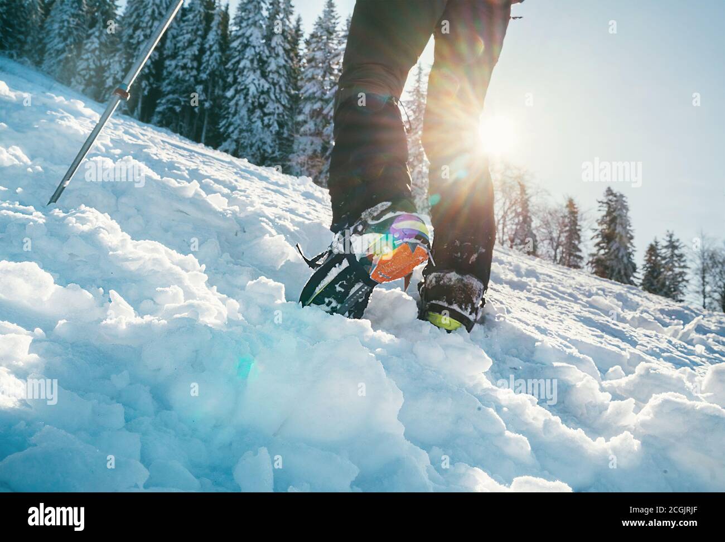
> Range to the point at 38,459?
~833 mm
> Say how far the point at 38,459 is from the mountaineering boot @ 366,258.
~658 mm
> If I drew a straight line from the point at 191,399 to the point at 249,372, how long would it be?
~110 mm
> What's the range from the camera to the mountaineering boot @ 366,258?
~944 mm
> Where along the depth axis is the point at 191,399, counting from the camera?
~866 mm
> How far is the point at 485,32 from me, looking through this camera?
~1002 mm
